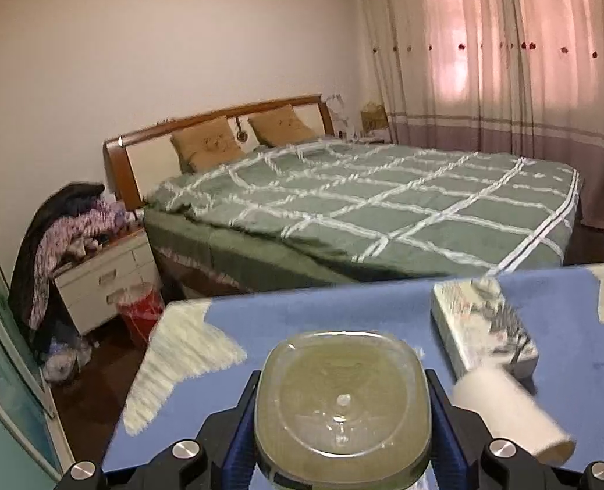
Need to know the nearer one: the point at (495, 142) or the point at (384, 183).

Between the point at (495, 142) and the point at (384, 183), the lens is nearest to the point at (384, 183).

Say which is more distant from the camera: the point at (492, 55) or the point at (438, 179).

Measured from the camera, the farther of the point at (492, 55) and the point at (438, 179) is the point at (492, 55).

What distance separates the point at (588, 378) from the camera?

The picture puts the point at (588, 378) at a depth of 0.8 ft.

distance camera the point at (131, 210)

In this image, the depth of the point at (131, 210) is roughly 6.7 ft.

Work out how far the point at (438, 179) is from the point at (434, 323).

distance from the point at (438, 179) to the point at (434, 323) is roughly 4.7 ft

